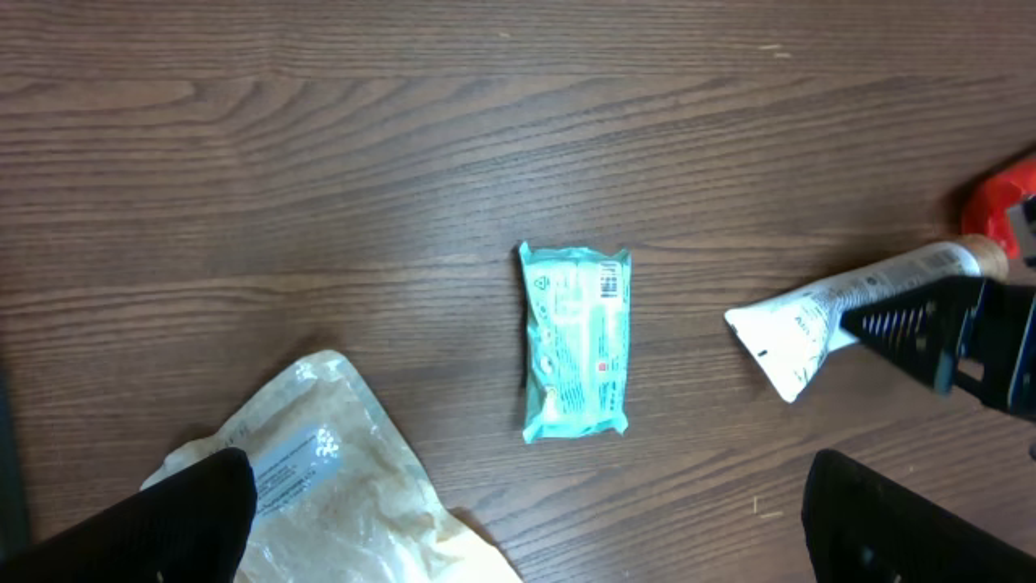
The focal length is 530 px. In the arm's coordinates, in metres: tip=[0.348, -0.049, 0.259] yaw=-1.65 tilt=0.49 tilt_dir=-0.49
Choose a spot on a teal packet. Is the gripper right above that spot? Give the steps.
Teal packet: pixel (577, 280)
Spot straight below the gripper: (435, 338)
Offset right in the picture ≈ 0.090 m
Offset up in the picture ≈ 0.039 m
Picture right, in the arm's axes = (cos(yaw), sin(yaw)) = (cos(-1.65), sin(-1.65)) = (-0.079, -0.997)
Picture up, in the arm's axes = (-sin(yaw), cos(yaw)) = (0.997, -0.079)
Move = offset right × picture right + offset up × picture up = 0.090 × (-0.079, -0.997) + 0.039 × (0.997, -0.079) = (0.032, -0.093) m
Target = tip + move = (0.348, -0.049) + (0.032, -0.093) = (0.380, -0.142) m
Length of the move = √(0.032² + (-0.093)²) = 0.098 m
Lined up (within 0.02 m)? 0.098 ≥ 0.02, so no
